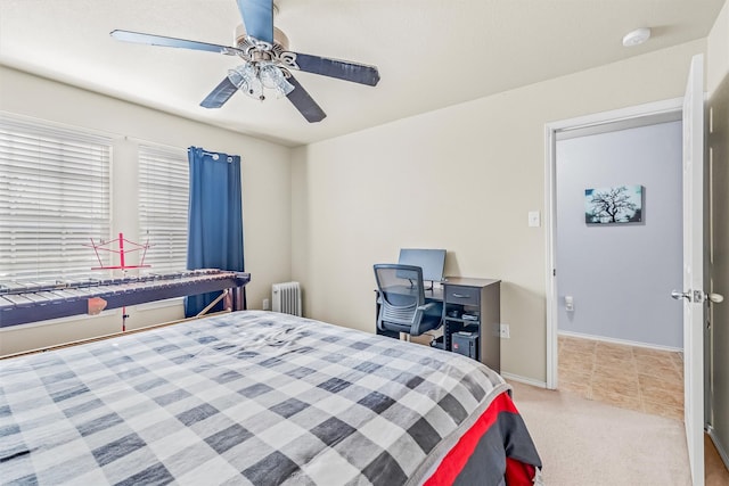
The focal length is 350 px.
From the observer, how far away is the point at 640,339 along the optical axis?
12.0 ft

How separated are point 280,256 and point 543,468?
348cm

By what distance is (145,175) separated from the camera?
325 cm

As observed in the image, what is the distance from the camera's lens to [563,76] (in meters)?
2.64

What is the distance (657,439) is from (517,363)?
3.23ft

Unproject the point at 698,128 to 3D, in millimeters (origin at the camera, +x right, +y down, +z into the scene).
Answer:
(1546, -532, 1602)

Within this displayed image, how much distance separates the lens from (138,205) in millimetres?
3199

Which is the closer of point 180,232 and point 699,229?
point 699,229

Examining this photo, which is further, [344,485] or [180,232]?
[180,232]

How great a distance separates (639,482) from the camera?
5.49ft

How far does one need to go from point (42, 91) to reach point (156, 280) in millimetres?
1670

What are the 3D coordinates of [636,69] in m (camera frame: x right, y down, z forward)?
(1.86, -1.18, 2.37)

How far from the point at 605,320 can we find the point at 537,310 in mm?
1720

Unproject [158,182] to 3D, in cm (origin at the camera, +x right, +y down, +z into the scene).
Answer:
(-199, -58, 335)

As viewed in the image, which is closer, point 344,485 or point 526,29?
point 344,485

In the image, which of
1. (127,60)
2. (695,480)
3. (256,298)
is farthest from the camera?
(256,298)

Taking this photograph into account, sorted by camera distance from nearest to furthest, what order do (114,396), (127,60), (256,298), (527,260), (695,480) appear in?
(114,396), (695,480), (127,60), (527,260), (256,298)

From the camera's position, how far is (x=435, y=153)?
331 cm

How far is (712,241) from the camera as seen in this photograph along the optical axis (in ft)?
6.77

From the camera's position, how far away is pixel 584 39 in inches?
84.0

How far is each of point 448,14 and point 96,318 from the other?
349 cm

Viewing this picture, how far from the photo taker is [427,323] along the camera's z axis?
2863mm

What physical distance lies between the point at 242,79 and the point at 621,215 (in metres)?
3.96
